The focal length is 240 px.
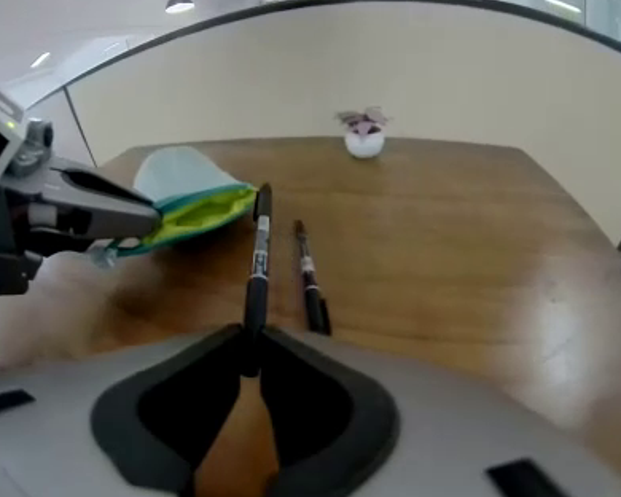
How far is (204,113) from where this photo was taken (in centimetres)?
46.3

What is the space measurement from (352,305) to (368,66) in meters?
0.413

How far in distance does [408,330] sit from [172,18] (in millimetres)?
5647

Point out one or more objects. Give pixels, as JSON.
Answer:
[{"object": "black pen", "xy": [258, 250]}]

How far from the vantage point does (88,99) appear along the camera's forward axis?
0.450m

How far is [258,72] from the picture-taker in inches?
15.39

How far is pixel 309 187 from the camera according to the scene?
32.1 centimetres

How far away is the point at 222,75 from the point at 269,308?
0.483 m

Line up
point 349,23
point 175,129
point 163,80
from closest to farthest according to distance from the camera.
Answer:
1. point 349,23
2. point 163,80
3. point 175,129

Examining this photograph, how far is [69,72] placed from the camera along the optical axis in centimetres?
227.5

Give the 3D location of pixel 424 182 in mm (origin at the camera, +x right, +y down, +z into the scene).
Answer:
(160, -86, 321)

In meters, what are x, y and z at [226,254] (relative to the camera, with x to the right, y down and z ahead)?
(-0.082, 0.007, 0.230)

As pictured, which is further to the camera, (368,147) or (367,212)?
(368,147)

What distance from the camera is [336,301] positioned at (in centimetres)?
19.4

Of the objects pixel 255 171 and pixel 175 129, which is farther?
pixel 175 129

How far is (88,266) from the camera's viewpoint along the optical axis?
20.7 cm

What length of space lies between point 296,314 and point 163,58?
60.3 cm

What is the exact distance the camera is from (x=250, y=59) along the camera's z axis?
0.374 metres
